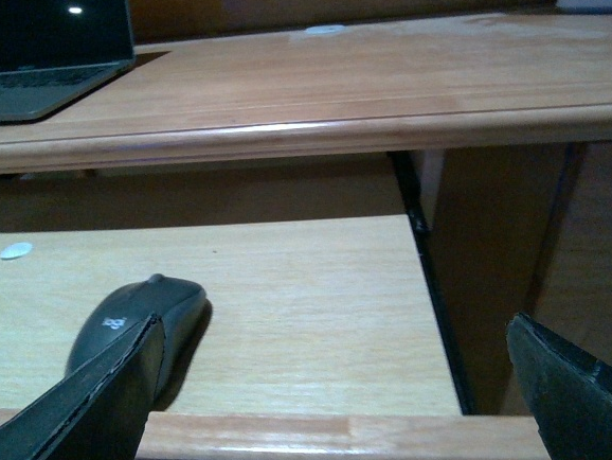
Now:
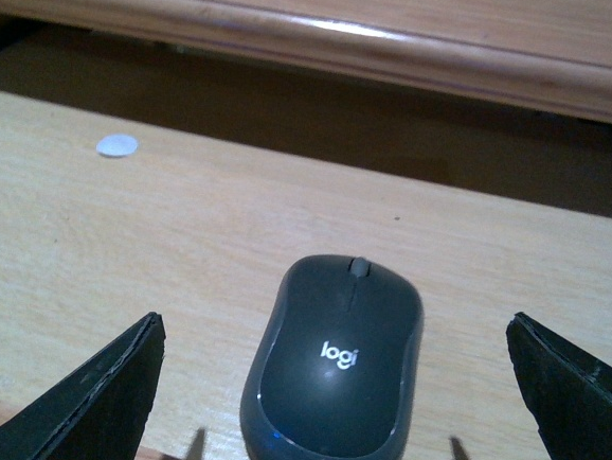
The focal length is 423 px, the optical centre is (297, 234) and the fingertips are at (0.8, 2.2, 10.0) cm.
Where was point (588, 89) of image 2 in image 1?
[300, 137]
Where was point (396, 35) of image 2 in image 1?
[176, 133]
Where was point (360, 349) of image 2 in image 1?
[129, 316]
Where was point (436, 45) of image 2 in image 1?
[202, 133]
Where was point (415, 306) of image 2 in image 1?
[193, 293]
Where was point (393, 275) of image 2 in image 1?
[185, 280]
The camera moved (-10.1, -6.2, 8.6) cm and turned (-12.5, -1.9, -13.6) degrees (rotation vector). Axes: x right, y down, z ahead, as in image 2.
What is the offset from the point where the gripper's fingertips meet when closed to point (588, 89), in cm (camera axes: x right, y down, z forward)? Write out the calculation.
In image 1: (300, 137)
Lens distortion: small
Without the rotation = (300, 137) rotated by (12.5, 1.9, 13.6) degrees = (351, 39)
Shift in x = 351 − 588 = -237 px
Pixels from centre = 351 − 297 = 54 px
Depth = (focal length × move right − pixels from centre × move ahead) ÷ shift = (423 × (-10.1) − 54 × 8.6) ÷ (-237) = (-4272.3 − 464.4) ÷ (-237) = -4736.7 ÷ (-237) = 20.0 cm
Right of the camera ≈ 13.9 cm
Down from the camera ≈ -7.0 cm
From the fingertips = (right, down, depth) − fingertips = (13.9, -7.0, 20.0) − (0.8, 2.2, 10.0) = (13.1, -9.2, 10.0) cm
Between the fingers? no
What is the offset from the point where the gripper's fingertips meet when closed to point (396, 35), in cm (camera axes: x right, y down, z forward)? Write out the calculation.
In image 1: (176, 133)
Lens distortion: small
Without the rotation = (176, 133) rotated by (12.5, 1.9, 13.6) degrees = (222, 3)
Shift in x = 222 − 396 = -174 px
Pixels from centre = 222 − 297 = -75 px
Depth = (focal length × move right − pixels from centre × move ahead) ÷ shift = (423 × (-10.1) − (-75) × 8.6) ÷ (-174) = (-4272.3 − (-645)) ÷ (-174) = -3627.3 ÷ (-174) = 20.8 cm
Right of the camera = (x − centre x) × depth ÷ focal length = (396 − 297) × 20.8 ÷ 423 = 4.9 cm
Down from the camera = (y − centre y) × depth ÷ focal length = (35 − 234) × 20.8 ÷ 423 = -9.8 cm
From the fingertips = (right, down, depth) − fingertips = (4.9, -9.8, 20.8) − (0.8, 2.2, 10.0) = (4.1, -12.0, 10.8) cm
Between the fingers? no
